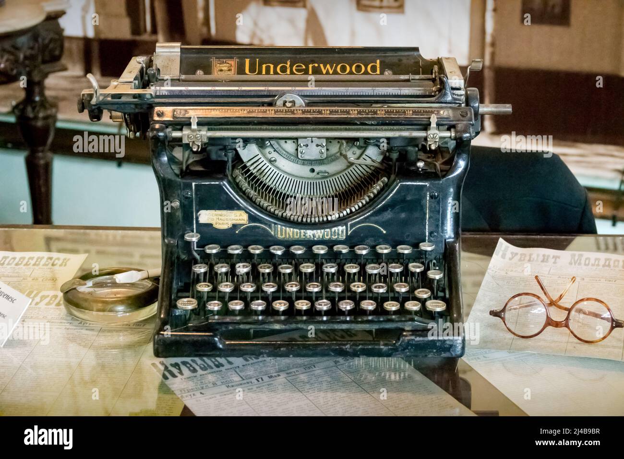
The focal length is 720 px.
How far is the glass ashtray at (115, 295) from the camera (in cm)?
239.1
